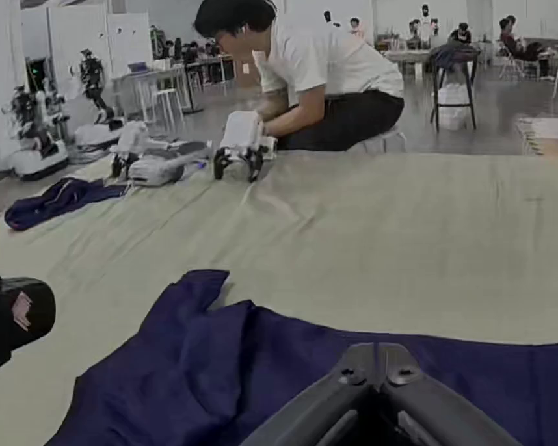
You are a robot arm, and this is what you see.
**Question:** What's the distance to the spot at [77, 23] from the camera position? (in meters) Digits only.
**Answer:** 4.485

**Question:** Which of the spot at [209, 299] and the spot at [133, 230] is the camera farther from?
**Answer:** spot at [133, 230]

**Question:** I need to know if the spot at [119, 383] is closer than 0.72 m to the camera. True or false?
**Answer:** true

**Question:** depth of the spot at [429, 192]
(in meters) Digits only.
**Answer:** 0.795

